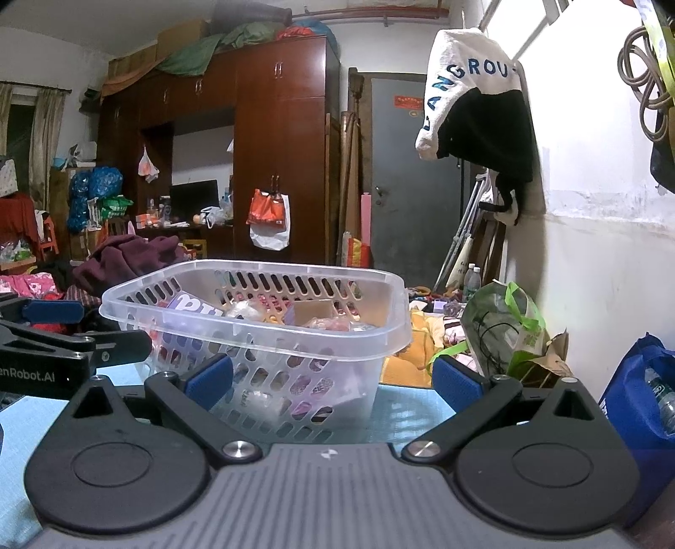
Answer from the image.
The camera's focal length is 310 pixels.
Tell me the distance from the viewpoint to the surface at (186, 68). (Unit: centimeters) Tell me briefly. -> About 217 cm.
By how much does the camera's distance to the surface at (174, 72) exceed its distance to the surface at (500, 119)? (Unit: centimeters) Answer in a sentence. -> The surface at (174, 72) sits 124 cm further back.
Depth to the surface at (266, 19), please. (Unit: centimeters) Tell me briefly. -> About 208 cm.
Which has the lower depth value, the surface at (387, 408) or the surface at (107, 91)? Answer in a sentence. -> The surface at (387, 408) is closest.
